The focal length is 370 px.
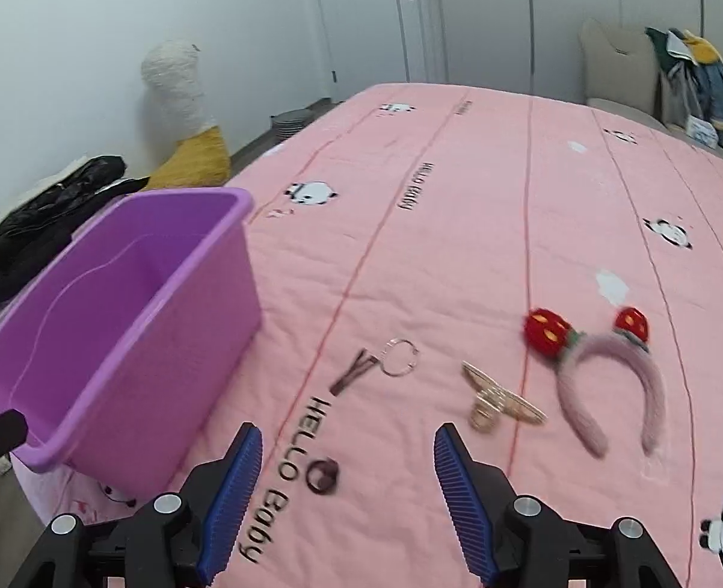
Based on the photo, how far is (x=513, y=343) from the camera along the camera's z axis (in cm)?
42.8

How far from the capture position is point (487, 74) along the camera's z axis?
184.0 centimetres

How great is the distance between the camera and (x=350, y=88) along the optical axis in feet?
9.315

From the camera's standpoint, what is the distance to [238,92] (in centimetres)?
210.2

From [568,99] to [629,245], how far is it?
1.687m

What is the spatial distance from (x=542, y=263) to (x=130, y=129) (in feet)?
6.242

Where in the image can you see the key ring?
(397, 357)

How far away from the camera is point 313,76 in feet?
9.075

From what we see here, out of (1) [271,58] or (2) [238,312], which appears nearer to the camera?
(2) [238,312]

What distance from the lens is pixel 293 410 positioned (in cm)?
39.7

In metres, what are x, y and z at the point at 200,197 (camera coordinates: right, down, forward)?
(-0.196, -0.125, 0.417)

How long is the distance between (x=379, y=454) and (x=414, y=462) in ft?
0.124

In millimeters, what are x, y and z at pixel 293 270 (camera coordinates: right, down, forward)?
(-104, -37, 564)

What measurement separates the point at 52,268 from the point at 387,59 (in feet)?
9.544

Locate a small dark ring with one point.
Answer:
(323, 473)

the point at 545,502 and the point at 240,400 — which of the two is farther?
the point at 240,400

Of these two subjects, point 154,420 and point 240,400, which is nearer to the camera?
point 154,420

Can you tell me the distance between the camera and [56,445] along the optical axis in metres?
0.175

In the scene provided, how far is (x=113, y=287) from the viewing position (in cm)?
45.1

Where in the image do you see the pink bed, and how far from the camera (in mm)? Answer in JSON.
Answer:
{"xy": [557, 226], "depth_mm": 592}
